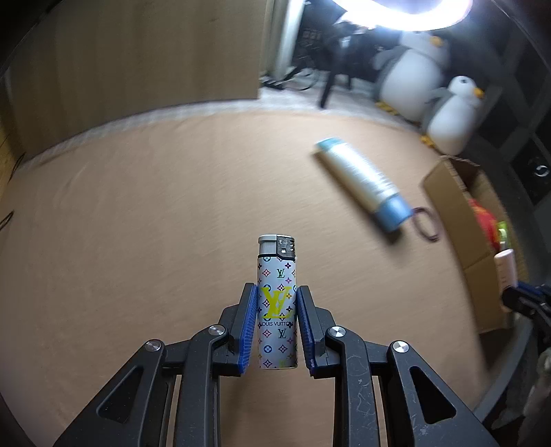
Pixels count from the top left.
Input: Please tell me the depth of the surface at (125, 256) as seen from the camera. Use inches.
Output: roughly 6.3 inches
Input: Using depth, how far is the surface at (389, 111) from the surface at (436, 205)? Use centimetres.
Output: roughly 30.6 centimetres
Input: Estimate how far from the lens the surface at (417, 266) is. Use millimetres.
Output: roughly 199 millimetres
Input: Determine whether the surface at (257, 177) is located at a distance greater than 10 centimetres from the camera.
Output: yep
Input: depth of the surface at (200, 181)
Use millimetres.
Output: roughly 210 millimetres
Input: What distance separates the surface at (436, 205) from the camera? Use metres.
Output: roughly 0.238 metres
